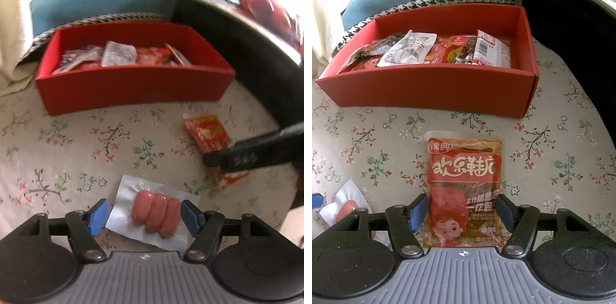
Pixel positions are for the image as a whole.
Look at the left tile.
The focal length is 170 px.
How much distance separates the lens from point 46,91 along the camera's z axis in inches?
7.05

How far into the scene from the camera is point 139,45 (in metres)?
0.330

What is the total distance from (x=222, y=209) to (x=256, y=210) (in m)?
0.071

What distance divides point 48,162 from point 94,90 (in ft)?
0.354

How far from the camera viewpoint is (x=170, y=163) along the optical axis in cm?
22.1

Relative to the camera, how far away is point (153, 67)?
20.0 cm

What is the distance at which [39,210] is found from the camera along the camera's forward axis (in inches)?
6.30

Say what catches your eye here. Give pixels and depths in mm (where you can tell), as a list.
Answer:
- red box (133, 89): 224 mm
- floral cloth (49, 145): 199 mm
- teal cover (96, 7)
- orange-red packet (206, 133): 234 mm

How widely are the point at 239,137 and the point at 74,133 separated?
0.848 ft

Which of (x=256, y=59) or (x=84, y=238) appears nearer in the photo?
(x=84, y=238)

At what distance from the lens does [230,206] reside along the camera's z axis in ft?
0.711

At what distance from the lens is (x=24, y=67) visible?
0.816 ft

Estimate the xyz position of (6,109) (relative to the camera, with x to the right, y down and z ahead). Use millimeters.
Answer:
(-242, -76, 211)

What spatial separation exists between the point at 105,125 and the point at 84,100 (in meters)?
0.047

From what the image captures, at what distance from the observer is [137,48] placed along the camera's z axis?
33.5 cm

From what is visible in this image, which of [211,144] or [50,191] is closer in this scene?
[50,191]

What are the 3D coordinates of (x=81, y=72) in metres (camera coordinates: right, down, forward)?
(-0.080, -0.093, 0.175)

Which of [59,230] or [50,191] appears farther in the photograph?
[50,191]
